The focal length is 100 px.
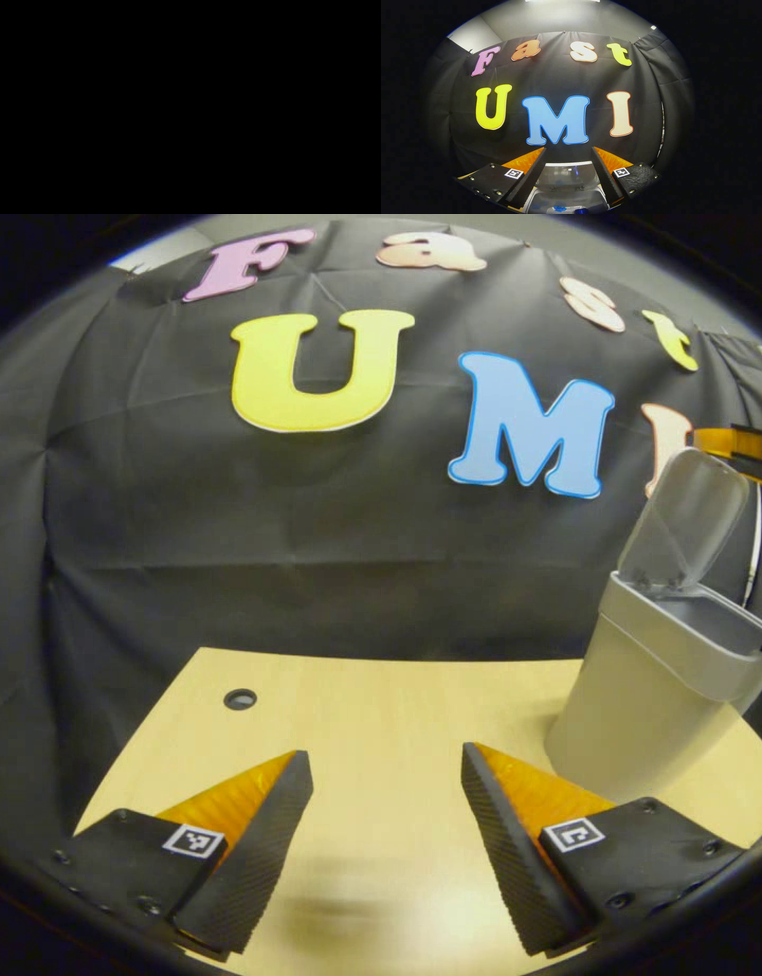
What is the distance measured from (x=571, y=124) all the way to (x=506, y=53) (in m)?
0.783

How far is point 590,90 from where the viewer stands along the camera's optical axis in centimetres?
52.5

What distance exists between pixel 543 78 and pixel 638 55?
0.833m

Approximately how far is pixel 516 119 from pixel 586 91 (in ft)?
1.397

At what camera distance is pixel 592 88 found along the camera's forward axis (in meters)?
0.527

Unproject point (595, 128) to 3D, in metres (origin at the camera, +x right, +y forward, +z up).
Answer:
(0.146, 0.494, -0.118)

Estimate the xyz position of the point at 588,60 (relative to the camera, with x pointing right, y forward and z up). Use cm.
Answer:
(13.5, 55.2, 37.7)

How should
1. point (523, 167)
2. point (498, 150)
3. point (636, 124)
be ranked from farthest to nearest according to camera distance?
point (636, 124), point (498, 150), point (523, 167)

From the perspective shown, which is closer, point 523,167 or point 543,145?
point 523,167

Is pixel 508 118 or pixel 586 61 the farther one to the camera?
pixel 586 61

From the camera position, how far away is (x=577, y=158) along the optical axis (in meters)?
0.456

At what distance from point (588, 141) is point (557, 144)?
0.165m

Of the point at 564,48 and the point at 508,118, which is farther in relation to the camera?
the point at 564,48

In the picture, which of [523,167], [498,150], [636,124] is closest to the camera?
[523,167]

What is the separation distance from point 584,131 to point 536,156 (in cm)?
39.3

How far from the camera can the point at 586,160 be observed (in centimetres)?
45.7

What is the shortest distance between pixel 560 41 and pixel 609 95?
0.595 metres

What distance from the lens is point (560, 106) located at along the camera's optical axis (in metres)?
0.496

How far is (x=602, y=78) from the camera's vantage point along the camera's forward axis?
541 mm

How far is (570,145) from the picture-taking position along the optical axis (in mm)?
465

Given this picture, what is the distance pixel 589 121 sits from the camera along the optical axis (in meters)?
0.497

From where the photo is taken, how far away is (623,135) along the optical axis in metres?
0.494

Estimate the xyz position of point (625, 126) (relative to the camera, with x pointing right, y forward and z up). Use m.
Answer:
(0.344, 0.502, -0.115)
